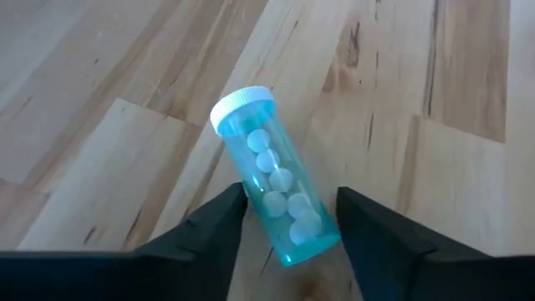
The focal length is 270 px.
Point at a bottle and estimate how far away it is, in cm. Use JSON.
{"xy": [298, 222], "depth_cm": 8.5}
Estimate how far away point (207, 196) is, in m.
0.101
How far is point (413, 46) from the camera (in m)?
0.129
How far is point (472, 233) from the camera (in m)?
0.099
